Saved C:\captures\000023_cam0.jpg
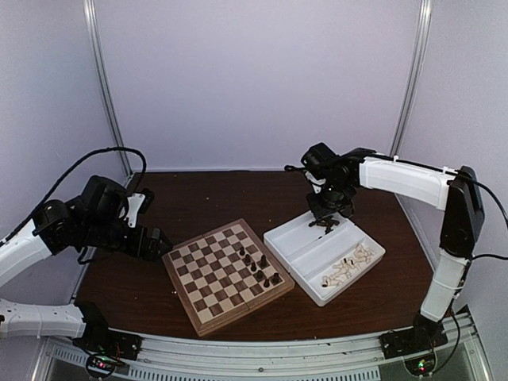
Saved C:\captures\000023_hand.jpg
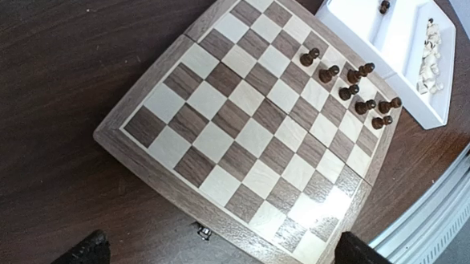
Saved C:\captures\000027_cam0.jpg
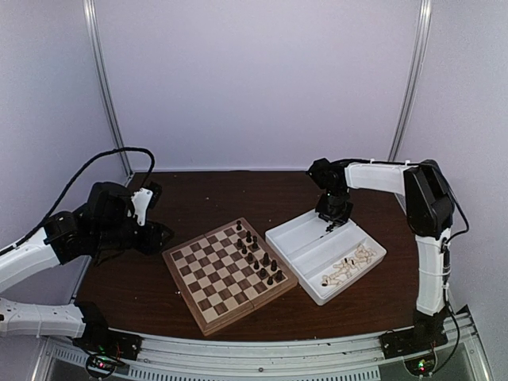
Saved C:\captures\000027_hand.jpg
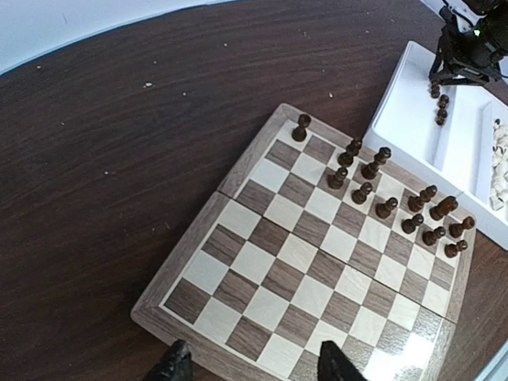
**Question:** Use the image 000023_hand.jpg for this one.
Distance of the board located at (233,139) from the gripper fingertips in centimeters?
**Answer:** 17.5 centimeters

